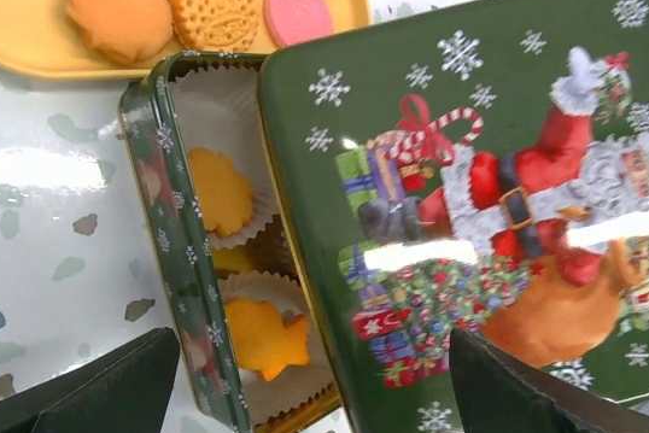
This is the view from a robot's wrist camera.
In the left-right direction, how far is the orange cookie at pixel (118, 7) from the fingers? Answer: Probably 3 in to the left.
Gripper aimed at the tan scalloped cookie at pixel (215, 11), within 2 in? Write 1 for yes and 0 for no. Answer: 0
For alignment with the yellow tray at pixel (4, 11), is a rightward move of the end effector required? Write 1 for yes and 0 for no. Answer: 0
Along the approach vector, what's the offset from the TCP to the orange cookie at pixel (118, 7)? Answer: 5 in ahead.
